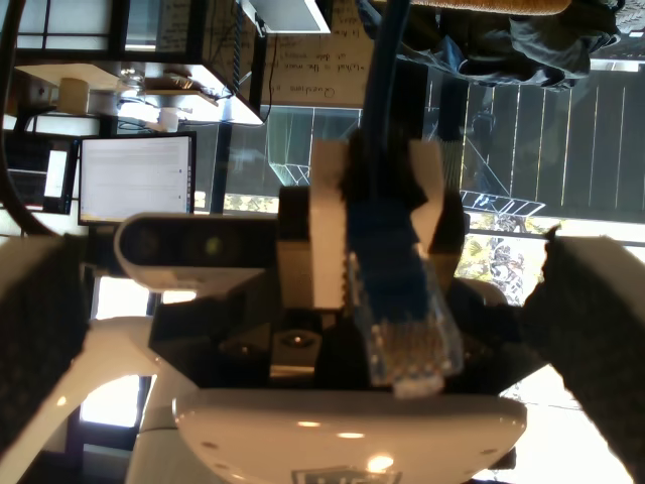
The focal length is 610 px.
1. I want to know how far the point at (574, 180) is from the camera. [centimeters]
Roughly 313.9 centimeters.
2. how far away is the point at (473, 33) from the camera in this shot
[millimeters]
About 2020 millimeters from the camera.
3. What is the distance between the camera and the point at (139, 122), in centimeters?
It's 241.4 centimeters away.
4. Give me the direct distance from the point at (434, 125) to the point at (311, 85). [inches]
~29.5 inches
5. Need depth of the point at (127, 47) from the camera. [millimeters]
Its depth is about 2608 millimeters.
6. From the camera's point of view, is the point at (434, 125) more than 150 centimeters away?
Yes.
